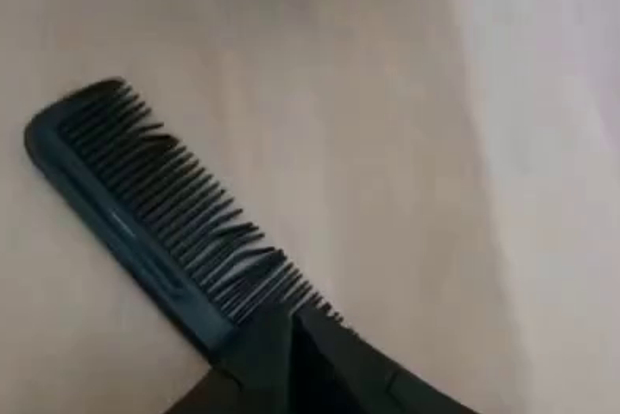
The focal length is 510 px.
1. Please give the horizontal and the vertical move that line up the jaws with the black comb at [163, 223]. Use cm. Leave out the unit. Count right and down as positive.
-2.7, -1.8
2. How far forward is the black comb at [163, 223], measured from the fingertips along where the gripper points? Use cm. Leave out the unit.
1.4
